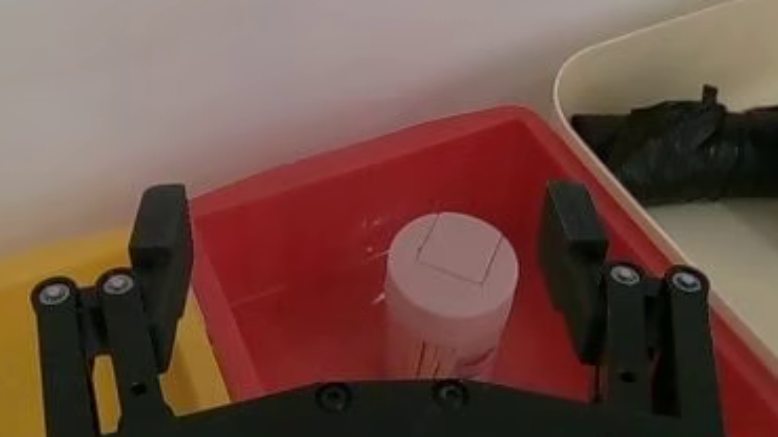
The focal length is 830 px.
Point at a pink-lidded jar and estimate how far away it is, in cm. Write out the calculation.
Pixel: (453, 272)
Endpoints: (385, 294), (511, 297)
Size in pixels = √((511 − 385)² + (297 − 294)²) = 126 px
Physical size ≈ 4.8 cm
Depth = focal length × physical size / size in pixels = 830 × 4.8 / 126 = 31.6 cm
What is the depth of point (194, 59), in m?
0.371
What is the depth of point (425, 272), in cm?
31.9
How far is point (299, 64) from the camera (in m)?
0.398
